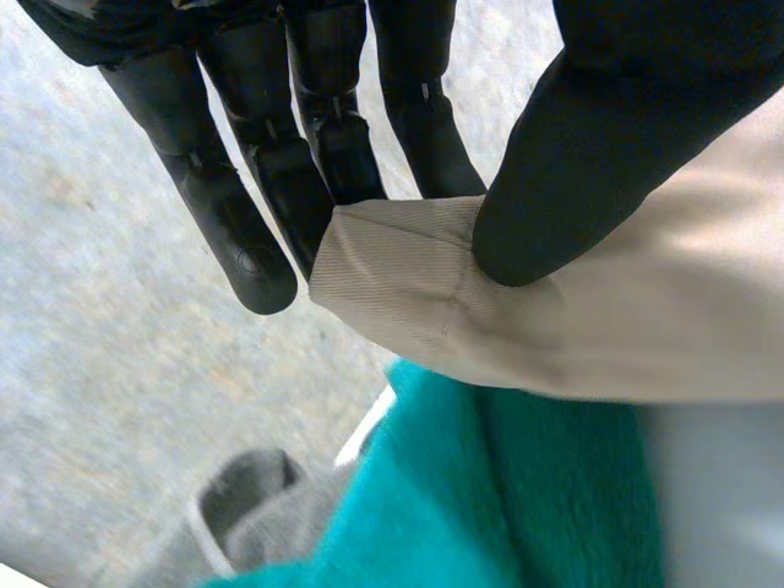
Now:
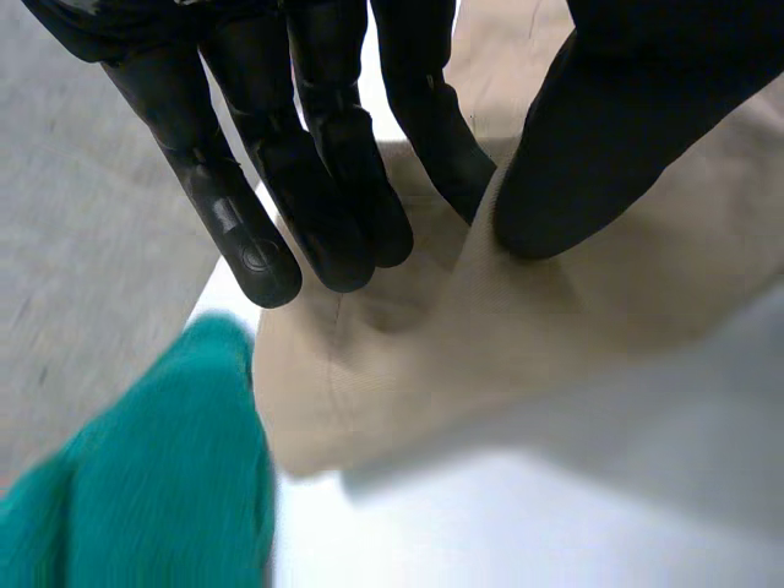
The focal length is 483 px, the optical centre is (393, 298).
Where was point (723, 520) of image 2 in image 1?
out of view
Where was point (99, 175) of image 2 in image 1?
[396, 174]
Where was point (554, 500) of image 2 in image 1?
out of view
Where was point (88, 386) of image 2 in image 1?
[352, 354]
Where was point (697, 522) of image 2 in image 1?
out of view
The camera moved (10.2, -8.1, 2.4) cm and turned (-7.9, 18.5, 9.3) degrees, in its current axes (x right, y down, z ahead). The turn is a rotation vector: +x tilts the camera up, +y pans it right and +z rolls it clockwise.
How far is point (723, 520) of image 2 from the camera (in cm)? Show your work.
Same point in image 1: out of view, so can't triangulate
Depth ≈ 10.4 cm
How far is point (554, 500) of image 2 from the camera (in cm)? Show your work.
Same point in image 1: out of view, so can't triangulate
Depth ≈ 13.3 cm
